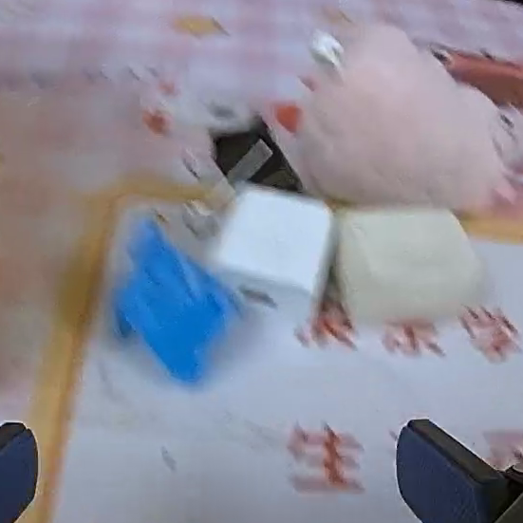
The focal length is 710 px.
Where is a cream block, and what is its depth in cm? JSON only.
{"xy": [402, 268], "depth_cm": 26.9}
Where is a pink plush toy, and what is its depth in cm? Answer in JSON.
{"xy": [398, 135], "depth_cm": 29.4}
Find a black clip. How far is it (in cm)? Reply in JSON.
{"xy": [251, 163], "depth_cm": 30.3}
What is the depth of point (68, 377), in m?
0.248
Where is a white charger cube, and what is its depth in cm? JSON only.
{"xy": [274, 249], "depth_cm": 27.0}
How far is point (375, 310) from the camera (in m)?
0.275
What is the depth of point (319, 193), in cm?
32.5
